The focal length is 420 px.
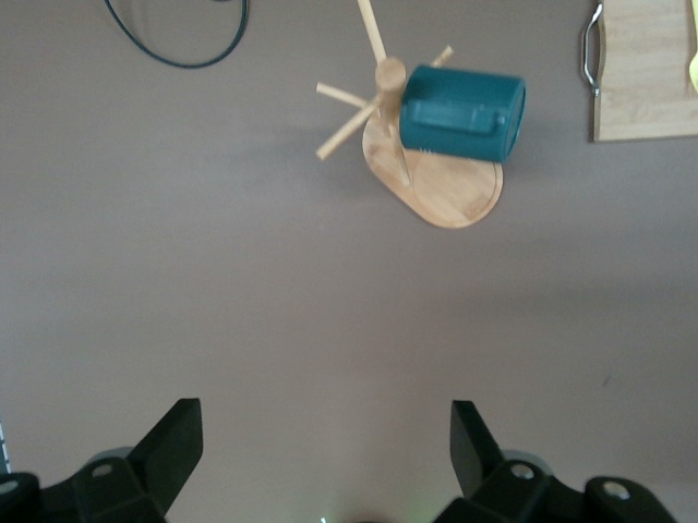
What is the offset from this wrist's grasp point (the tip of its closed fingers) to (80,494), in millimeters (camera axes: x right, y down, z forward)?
(-53, -9, -67)

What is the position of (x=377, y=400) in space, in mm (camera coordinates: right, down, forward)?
(41, 217, 683)

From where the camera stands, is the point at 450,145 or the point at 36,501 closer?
the point at 36,501

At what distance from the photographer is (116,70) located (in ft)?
2.10

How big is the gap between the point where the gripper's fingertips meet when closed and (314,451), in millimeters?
600

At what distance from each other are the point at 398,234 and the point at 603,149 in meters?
0.31

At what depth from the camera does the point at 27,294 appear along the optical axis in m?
0.71

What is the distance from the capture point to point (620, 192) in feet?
1.97

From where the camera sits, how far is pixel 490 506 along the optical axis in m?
0.09

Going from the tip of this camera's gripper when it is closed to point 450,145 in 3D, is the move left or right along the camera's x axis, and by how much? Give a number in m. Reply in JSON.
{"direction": "right", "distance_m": 0.101}

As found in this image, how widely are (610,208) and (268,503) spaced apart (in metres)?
0.73

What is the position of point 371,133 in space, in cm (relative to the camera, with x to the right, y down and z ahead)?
(2.7, -19.2, 60.9)

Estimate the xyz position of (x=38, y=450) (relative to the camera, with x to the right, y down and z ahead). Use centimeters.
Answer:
(-56.6, 33.3, 75.7)

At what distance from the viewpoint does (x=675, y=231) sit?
602 millimetres

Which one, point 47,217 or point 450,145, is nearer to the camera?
point 450,145

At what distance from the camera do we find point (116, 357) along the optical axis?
714 mm

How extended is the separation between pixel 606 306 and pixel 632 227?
12.1 cm

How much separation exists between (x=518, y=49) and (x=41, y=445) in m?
1.02

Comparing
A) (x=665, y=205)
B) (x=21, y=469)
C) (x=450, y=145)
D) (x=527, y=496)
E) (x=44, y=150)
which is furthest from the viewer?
(x=21, y=469)

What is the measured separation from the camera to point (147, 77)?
0.64 meters

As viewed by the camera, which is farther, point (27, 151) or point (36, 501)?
point (27, 151)

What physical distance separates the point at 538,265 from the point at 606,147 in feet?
0.62

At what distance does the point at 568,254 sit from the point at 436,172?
23.0 cm

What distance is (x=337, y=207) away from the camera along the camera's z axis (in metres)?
0.64

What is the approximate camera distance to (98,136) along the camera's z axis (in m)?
0.66

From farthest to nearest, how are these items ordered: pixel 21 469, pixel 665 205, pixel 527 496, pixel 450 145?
pixel 21 469
pixel 665 205
pixel 450 145
pixel 527 496

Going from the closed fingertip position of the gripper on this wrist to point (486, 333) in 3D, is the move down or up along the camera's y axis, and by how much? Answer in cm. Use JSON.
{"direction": "down", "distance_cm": 4.2}
